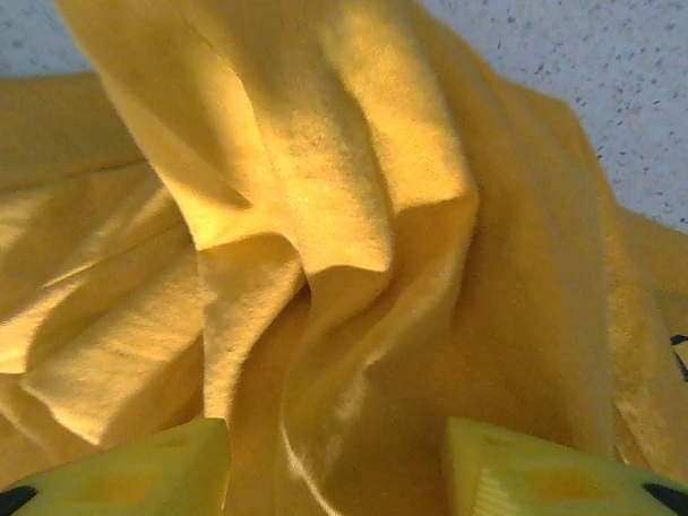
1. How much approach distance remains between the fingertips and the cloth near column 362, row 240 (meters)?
0.02 metres
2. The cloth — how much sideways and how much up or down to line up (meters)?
0.01 metres right, 0.04 metres up
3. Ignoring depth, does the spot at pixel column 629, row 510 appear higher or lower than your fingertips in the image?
lower
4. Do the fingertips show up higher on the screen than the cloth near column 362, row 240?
no
